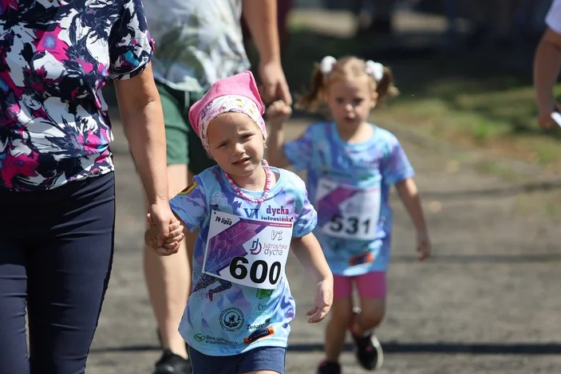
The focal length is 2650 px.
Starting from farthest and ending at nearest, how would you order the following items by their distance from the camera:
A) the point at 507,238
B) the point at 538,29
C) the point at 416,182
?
the point at 538,29, the point at 416,182, the point at 507,238

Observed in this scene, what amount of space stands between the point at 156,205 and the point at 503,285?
26.3ft

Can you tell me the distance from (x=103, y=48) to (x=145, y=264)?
3.63 metres

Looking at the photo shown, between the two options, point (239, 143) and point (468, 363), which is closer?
point (239, 143)

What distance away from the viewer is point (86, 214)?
25.1 feet

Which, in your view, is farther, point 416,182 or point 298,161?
point 416,182

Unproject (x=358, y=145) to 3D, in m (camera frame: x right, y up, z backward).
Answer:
(0.34, 0.18, -11.55)

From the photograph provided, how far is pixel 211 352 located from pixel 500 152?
14982 millimetres

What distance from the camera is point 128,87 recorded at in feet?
25.8

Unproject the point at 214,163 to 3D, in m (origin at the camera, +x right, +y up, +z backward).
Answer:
(-0.28, 0.10, -11.17)

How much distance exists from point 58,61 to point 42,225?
1.64 feet

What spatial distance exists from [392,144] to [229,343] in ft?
12.0

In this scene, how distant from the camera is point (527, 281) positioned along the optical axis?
1574 centimetres

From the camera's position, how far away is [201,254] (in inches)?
326

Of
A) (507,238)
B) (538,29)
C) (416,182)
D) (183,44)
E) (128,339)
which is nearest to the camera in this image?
(183,44)

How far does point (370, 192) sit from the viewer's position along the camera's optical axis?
11.5 metres

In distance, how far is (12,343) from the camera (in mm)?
7355

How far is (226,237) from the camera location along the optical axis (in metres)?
8.16

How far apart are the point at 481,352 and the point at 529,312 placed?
1.56m

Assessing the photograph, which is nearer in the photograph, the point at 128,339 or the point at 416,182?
the point at 128,339

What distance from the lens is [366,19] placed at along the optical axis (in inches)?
1471

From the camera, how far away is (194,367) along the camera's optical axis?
27.1 feet

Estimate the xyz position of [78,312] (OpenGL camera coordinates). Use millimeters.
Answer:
(-577, -360, -7572)
